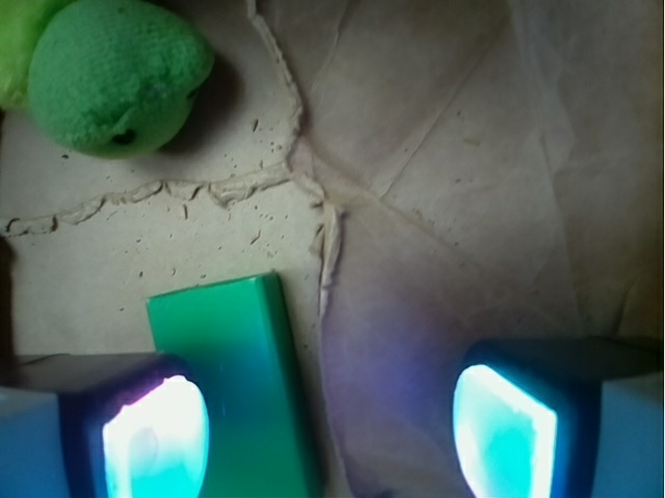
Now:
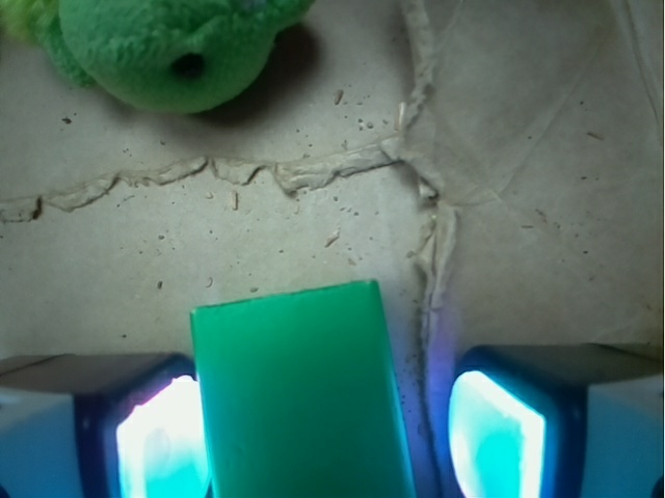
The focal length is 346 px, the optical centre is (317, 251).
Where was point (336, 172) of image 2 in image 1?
[253, 188]
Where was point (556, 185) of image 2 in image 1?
[428, 189]
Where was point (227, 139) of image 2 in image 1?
[176, 164]
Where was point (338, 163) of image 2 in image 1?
[254, 181]
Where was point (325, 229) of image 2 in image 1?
[250, 231]
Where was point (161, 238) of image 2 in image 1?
[138, 241]
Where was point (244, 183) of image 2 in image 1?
[190, 198]
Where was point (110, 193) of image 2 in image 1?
[101, 210]
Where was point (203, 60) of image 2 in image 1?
[133, 131]
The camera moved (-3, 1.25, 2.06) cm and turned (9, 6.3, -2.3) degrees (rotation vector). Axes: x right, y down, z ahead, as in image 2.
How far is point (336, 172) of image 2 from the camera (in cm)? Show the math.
In image 1: (253, 188)
Lens distortion: small
Corrected for the turn = (253, 188) rotated by (-9, -6.3, 2.3) degrees = (216, 239)
Shift in x = 216 - 336 = -120 px
Pixels from centre = 216 - 317 = -101 px
Depth = (focal length * move right - pixels from centre * move ahead) / shift = (346 * (-3) - (-101) * 2.06) / (-120) = (-1038 - (-208.06)) / (-120) = -829.94 / (-120) = 6.9 cm
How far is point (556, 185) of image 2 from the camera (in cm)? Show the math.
In image 1: (428, 189)
Lens distortion: too large to triangulate
Depth: about 6.6 cm
